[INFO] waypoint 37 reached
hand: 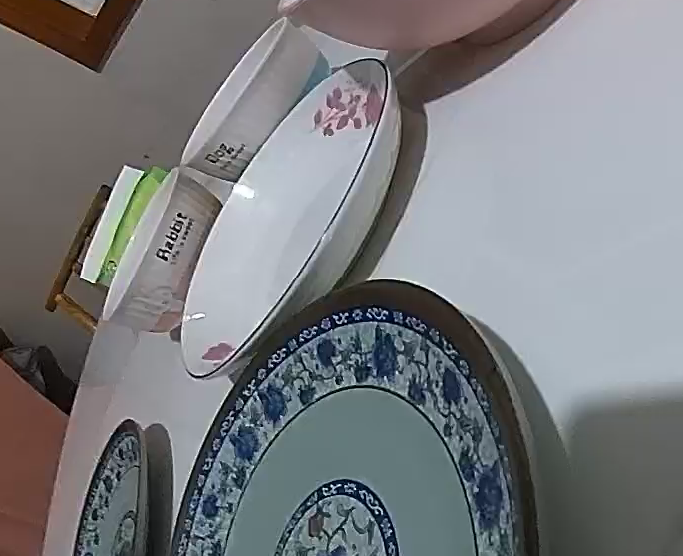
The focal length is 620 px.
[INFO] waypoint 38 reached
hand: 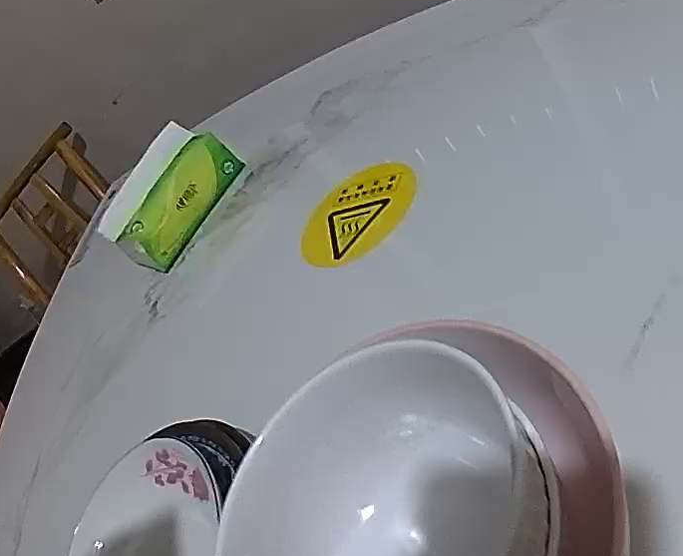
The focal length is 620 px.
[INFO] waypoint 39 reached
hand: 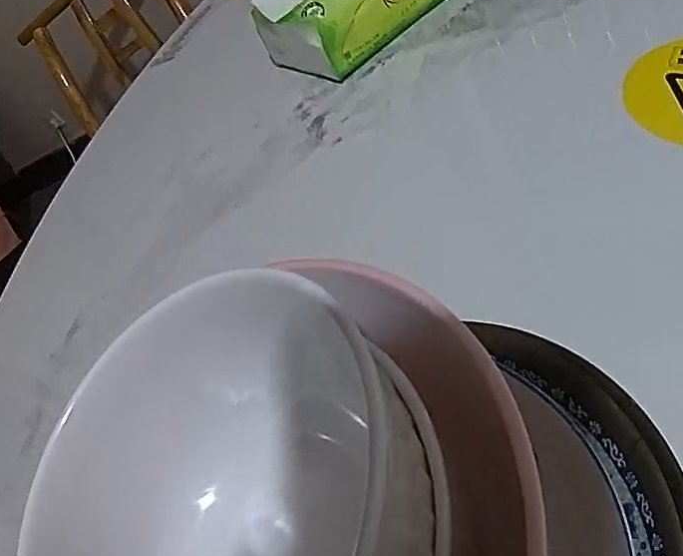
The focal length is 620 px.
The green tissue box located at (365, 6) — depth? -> 39 centimeters
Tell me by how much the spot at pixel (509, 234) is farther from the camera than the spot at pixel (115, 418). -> 10 centimeters
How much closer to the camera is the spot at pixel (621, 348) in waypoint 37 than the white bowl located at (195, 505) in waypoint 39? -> 4 centimeters
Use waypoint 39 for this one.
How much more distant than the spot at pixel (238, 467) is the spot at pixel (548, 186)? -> 10 centimeters
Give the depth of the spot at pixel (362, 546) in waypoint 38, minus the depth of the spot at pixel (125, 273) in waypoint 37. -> -26 centimeters
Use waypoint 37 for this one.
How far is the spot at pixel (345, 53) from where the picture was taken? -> 46 centimeters
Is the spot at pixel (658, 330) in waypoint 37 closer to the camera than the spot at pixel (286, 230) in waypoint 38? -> yes
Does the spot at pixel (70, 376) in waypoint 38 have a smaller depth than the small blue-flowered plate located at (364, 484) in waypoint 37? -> no
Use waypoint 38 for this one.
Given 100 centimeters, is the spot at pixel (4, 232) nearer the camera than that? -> no
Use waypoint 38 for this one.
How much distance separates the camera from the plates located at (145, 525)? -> 37 centimeters
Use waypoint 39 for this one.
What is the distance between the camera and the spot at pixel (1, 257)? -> 202 centimeters
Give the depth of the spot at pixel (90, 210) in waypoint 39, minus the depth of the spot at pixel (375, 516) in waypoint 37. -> 37 centimeters
